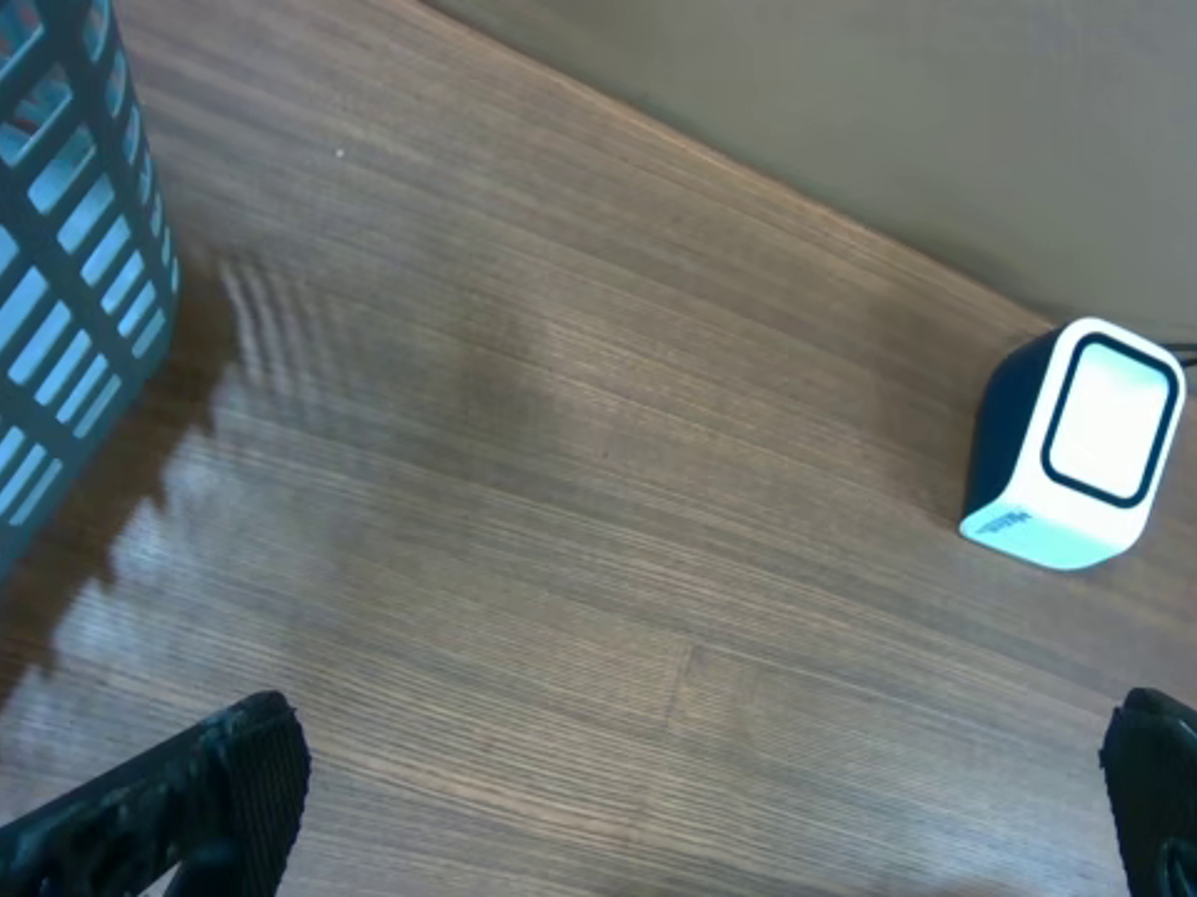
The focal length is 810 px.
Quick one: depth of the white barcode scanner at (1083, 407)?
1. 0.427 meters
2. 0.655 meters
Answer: 1
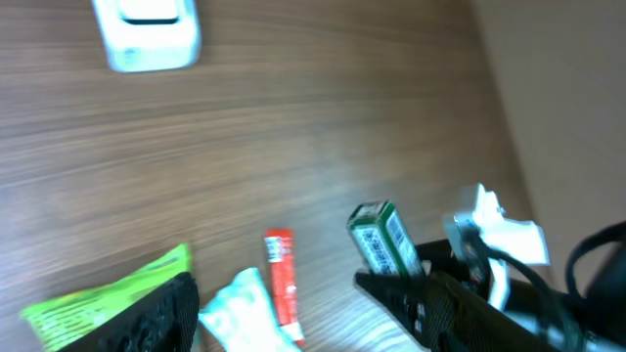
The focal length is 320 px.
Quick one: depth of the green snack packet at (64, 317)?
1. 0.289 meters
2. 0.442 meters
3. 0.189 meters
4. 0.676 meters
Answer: 1
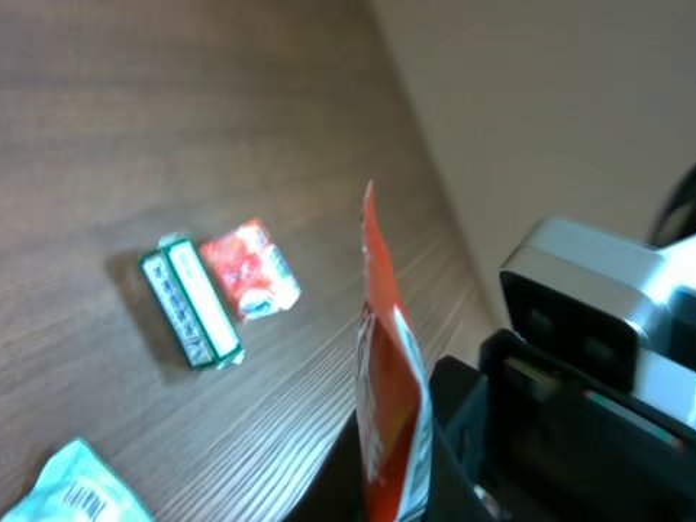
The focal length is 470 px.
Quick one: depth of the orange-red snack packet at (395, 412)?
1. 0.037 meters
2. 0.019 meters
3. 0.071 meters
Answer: 3
